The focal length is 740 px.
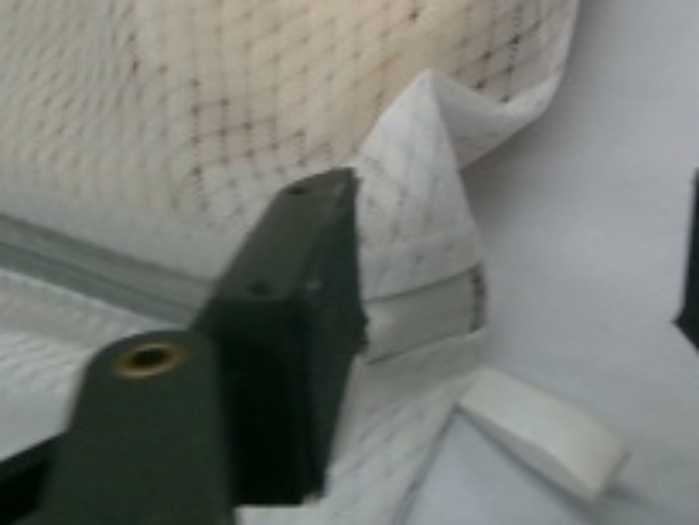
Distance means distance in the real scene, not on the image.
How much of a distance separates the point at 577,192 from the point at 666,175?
22mm

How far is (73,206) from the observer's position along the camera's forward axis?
176 millimetres

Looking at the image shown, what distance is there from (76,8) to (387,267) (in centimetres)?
10.9

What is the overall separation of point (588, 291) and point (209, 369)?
4.26 inches

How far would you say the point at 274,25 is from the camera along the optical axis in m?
0.165

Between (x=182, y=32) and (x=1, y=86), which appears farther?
(x=1, y=86)

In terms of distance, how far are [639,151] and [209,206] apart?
102mm

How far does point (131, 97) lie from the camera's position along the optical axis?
0.167 meters

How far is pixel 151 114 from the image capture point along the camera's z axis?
0.538ft

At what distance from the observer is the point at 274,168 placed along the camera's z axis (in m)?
0.157

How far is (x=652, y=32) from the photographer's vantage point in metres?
0.197

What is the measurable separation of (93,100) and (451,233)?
0.303 ft

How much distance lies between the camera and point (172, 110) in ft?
0.531

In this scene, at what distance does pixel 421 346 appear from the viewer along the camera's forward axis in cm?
15.4

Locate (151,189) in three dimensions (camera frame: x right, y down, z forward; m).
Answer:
(-0.040, -0.016, 0.164)

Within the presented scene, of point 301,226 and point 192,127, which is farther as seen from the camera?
point 192,127

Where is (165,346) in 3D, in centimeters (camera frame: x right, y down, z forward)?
(-1.7, 0.8, 7.5)

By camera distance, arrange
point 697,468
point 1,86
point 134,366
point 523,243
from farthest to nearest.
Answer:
point 1,86 → point 523,243 → point 697,468 → point 134,366

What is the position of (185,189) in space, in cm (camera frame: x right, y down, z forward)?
(-3.3, -1.5, 16.0)

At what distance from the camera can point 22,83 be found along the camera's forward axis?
19.5 centimetres

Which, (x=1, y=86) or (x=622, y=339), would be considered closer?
(x=622, y=339)

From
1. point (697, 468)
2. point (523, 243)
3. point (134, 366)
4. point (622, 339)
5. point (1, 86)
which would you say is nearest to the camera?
point (134, 366)

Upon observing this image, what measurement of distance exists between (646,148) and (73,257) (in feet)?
0.459
